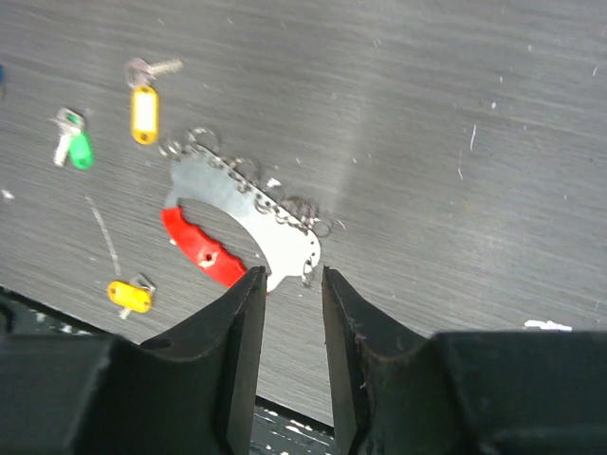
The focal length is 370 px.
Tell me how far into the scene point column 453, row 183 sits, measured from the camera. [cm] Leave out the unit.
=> 27.3
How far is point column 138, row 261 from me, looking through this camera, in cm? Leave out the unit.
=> 34.7
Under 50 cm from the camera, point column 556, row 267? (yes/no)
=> yes
